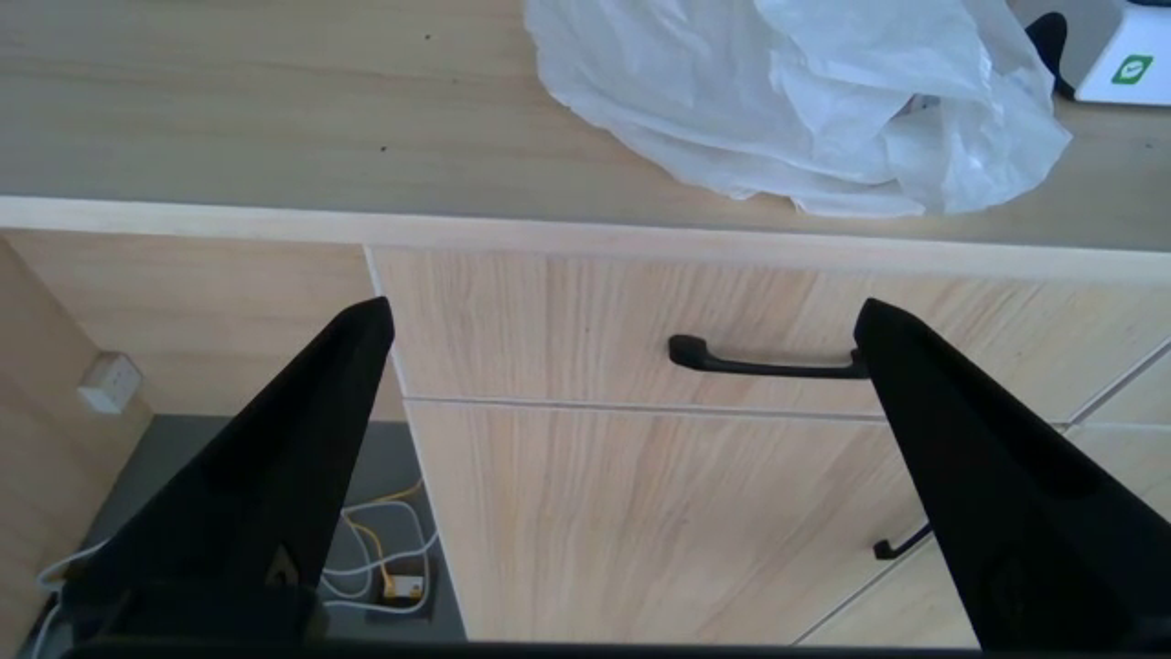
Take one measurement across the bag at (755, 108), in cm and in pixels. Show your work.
True size ≈ 24.8 cm
Opposite edges: (568, 108), (1052, 108)
Size in the image = 1052 - 568 = 484 px
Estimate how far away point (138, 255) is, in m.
0.941
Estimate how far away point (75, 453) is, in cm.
107.5
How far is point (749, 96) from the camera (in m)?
0.259
